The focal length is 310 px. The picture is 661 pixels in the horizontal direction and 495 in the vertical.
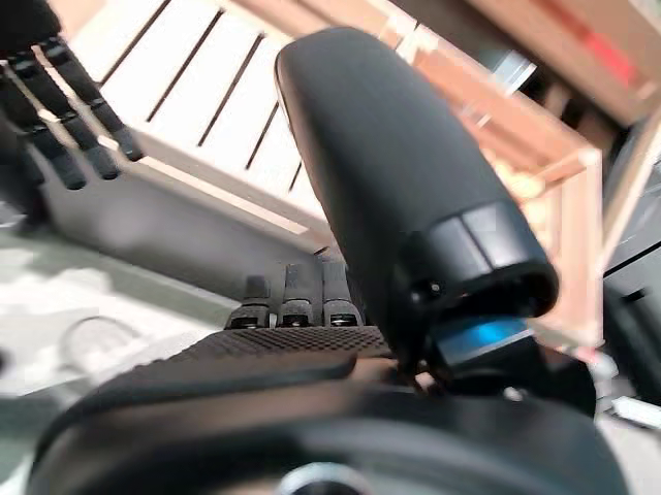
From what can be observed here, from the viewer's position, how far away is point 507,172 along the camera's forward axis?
2.036 ft

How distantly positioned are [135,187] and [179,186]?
8.5cm

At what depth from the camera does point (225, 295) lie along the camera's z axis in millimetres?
718

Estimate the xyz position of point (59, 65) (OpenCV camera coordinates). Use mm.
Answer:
(-182, -120, 211)

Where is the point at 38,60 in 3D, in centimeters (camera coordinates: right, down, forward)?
(-19.0, -12.0, 20.4)

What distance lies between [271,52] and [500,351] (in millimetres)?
610

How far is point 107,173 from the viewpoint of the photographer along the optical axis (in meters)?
0.253

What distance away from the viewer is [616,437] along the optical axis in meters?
1.019

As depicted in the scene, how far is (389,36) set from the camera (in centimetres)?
49.4

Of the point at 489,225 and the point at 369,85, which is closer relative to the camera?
the point at 489,225

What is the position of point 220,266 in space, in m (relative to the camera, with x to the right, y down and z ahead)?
(-0.200, 0.049, 0.594)

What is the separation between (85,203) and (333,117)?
58.4 cm

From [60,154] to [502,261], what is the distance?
31.2 centimetres

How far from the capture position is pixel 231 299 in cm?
72.8

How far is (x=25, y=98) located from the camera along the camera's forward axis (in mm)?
207

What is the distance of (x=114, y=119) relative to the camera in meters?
0.240

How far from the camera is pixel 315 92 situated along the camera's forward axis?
0.081 metres

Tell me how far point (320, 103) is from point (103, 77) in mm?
494

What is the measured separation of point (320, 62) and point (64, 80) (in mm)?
243

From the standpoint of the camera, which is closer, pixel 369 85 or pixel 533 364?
pixel 533 364
